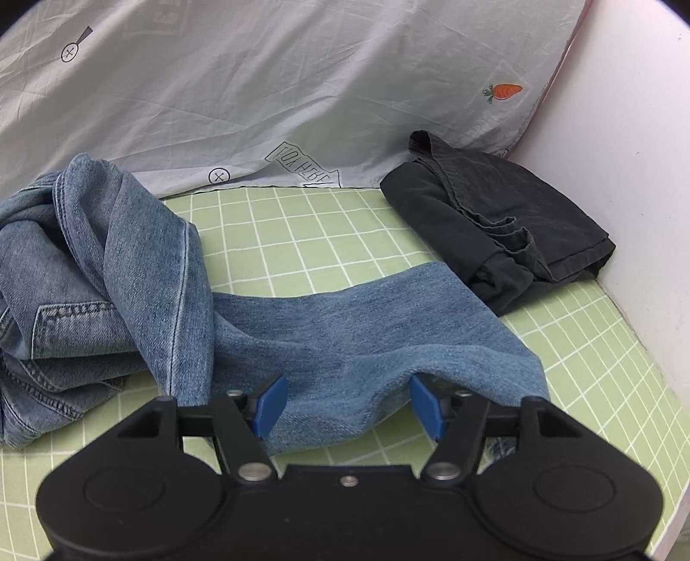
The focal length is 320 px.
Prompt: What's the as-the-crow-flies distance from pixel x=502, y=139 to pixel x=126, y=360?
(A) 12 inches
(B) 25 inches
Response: B

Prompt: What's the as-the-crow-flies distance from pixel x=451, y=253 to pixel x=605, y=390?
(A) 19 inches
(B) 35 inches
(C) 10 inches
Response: C

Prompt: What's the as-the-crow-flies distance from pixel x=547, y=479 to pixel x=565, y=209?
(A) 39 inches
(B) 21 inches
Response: B

